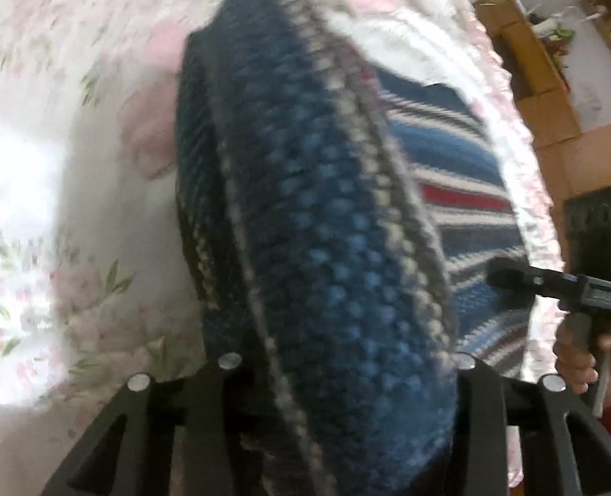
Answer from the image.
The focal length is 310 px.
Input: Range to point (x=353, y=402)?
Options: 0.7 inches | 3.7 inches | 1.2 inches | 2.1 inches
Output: 2.1 inches
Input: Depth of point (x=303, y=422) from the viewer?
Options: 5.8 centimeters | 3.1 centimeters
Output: 5.8 centimeters
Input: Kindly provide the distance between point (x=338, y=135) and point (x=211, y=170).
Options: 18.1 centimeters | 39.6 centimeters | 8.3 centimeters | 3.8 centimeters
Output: 3.8 centimeters
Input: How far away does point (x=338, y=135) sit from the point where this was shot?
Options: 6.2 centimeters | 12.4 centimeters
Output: 6.2 centimeters
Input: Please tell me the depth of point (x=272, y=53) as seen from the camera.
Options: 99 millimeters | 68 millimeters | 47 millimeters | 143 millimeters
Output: 68 millimeters
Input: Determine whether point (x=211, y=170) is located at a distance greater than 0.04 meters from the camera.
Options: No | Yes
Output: Yes
